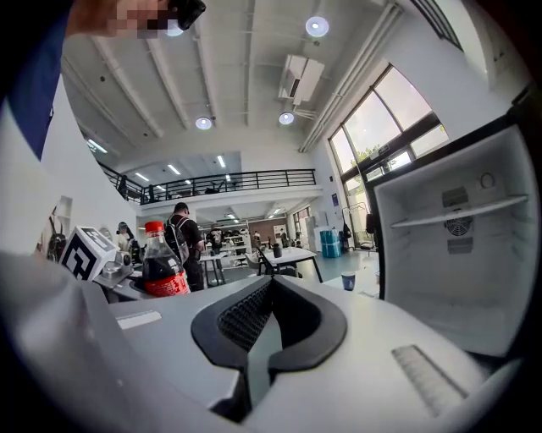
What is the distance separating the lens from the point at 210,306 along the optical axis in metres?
0.06

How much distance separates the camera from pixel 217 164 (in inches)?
201.01

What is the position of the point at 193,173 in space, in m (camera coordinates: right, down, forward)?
(-3.593, -1.830, 5.113)

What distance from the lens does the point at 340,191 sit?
4125 mm

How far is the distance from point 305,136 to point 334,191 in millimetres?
2932

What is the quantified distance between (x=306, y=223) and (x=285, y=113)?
4.62 m

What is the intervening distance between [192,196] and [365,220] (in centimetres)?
621.1

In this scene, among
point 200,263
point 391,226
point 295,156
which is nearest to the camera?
point 391,226

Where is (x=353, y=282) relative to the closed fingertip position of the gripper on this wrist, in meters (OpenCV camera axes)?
(0.435, 0.308, 0.457)

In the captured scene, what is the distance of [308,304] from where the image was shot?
0.212ft

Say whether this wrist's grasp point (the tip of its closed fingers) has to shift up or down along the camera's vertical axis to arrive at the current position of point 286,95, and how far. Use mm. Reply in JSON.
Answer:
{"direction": "up", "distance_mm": 3511}

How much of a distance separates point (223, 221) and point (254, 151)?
3.36 meters

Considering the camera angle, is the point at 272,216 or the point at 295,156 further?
the point at 272,216

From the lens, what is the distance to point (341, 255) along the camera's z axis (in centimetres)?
369.9

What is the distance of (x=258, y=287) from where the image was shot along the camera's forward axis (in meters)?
0.09

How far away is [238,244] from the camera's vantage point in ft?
17.05

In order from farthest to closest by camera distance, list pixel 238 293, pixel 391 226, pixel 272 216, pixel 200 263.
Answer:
pixel 272 216, pixel 200 263, pixel 391 226, pixel 238 293

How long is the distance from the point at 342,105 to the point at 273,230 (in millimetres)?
5662

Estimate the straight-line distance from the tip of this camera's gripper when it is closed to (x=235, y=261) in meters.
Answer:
5.13

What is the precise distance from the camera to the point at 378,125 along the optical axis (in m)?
2.32

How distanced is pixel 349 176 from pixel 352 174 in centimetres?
14.9

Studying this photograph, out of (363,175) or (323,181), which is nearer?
(363,175)

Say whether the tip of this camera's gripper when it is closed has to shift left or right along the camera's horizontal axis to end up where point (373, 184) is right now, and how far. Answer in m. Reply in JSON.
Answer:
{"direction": "right", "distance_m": 0.288}

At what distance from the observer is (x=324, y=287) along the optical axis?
0.261 feet

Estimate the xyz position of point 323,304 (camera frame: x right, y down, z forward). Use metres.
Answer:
(0.029, 0.052, 0.062)

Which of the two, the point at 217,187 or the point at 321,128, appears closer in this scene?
the point at 321,128

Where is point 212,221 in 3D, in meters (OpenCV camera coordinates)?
(-2.738, 0.328, 5.532)
